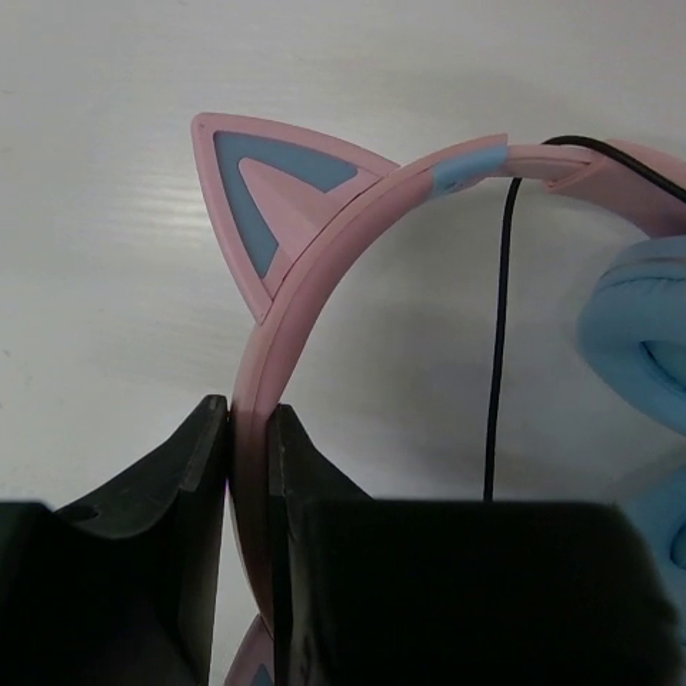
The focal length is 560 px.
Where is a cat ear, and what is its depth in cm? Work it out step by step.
Location: (275, 179)
Edges: (192, 123), (317, 233)
Size in the image = sqrt((317 - 192)^2 + (233 - 123)^2) = 167 px
Physical size ≈ 4.3 cm
Distance = focal length * physical size / size in the image = 560 * 4.3 / 167 = 14.4 cm
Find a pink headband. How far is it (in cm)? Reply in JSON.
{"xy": [322, 225], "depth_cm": 14.2}
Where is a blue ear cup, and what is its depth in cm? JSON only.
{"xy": [652, 325], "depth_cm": 16.3}
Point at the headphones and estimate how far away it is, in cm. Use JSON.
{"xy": [300, 199], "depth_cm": 14.3}
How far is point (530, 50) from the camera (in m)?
0.206
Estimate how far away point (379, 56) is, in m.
0.219
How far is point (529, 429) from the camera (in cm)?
23.1
